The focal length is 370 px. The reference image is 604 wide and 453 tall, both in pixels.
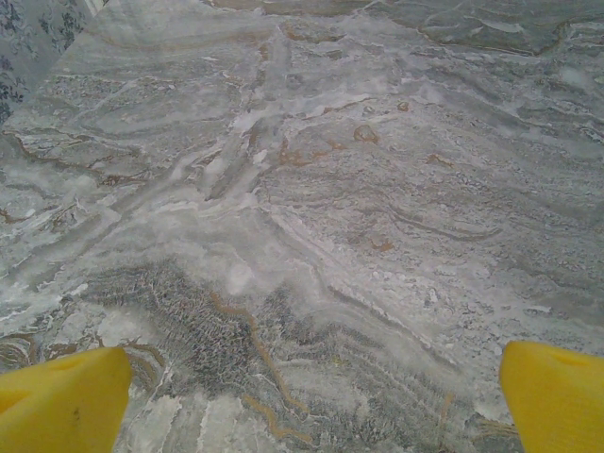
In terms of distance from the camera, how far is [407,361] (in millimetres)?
139

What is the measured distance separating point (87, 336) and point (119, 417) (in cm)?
7.7

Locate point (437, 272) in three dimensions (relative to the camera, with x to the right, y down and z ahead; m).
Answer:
(0.056, 0.019, 0.159)

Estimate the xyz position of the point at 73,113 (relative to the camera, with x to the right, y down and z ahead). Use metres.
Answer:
(-0.154, -0.075, 0.242)

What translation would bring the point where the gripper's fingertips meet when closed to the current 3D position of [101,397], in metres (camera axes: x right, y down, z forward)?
(-0.048, 0.004, -0.010)

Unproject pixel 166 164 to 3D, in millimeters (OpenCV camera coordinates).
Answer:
(-79, -35, 208)

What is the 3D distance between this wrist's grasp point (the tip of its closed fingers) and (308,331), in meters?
0.055

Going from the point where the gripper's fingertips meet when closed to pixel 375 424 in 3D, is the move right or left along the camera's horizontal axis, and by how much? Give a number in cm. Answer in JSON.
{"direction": "right", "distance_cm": 2.2}

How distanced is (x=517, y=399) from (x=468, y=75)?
213 mm

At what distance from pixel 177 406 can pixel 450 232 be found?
5.30 inches

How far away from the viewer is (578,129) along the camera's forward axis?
20.3cm

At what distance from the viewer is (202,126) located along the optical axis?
0.225m

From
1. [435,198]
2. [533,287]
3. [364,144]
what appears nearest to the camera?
[533,287]

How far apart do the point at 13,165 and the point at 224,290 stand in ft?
0.531

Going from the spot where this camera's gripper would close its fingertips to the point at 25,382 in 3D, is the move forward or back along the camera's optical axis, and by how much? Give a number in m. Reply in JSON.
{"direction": "back", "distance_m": 0.021}

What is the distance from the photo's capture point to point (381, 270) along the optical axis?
0.161 metres

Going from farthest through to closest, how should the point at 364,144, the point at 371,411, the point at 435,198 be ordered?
the point at 364,144, the point at 435,198, the point at 371,411

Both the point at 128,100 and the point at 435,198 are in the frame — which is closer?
the point at 435,198

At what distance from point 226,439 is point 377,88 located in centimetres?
20.8

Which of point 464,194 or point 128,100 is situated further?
point 128,100

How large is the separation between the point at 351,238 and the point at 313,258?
20mm

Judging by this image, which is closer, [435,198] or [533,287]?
[533,287]

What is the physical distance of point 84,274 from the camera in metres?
0.170

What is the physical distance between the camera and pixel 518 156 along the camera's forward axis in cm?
19.5

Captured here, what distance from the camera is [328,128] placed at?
216mm

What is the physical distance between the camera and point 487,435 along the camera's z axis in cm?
12.3

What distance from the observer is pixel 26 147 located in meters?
0.225
